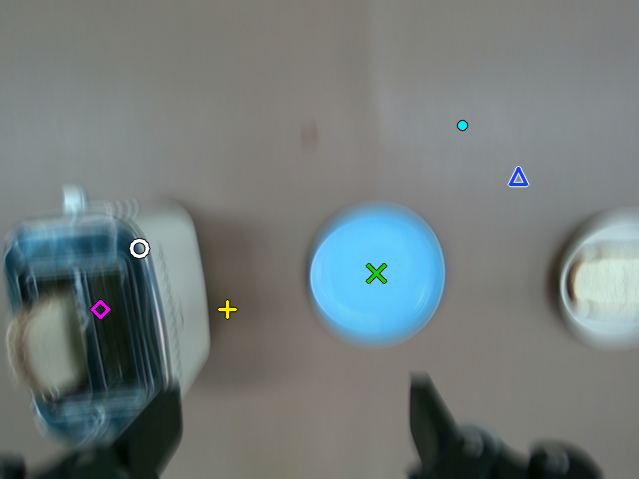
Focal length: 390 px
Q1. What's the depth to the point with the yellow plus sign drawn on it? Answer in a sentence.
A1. The camera sees the point with the yellow plus sign drawn on it at a depth of 0.593 m.

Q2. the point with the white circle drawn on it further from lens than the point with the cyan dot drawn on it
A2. no

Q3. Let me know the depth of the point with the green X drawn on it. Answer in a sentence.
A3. The distance from the camera to the point with the green X drawn on it is 0.582 m.

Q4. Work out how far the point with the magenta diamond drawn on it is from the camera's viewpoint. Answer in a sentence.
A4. The distance between the lens and the point with the magenta diamond drawn on it is 0.415 m.

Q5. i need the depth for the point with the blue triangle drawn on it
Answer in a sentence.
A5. The range from the camera to the point with the blue triangle drawn on it is 0.572 m.

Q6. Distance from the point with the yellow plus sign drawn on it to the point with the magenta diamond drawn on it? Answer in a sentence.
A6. The distance of the point with the magenta diamond drawn on it from the point with the yellow plus sign drawn on it is about 0.203 m.

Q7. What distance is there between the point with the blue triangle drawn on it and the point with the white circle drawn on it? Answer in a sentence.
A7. The estimated distance from the point with the white circle drawn on it to the point with the blue triangle drawn on it is 0.522 m.

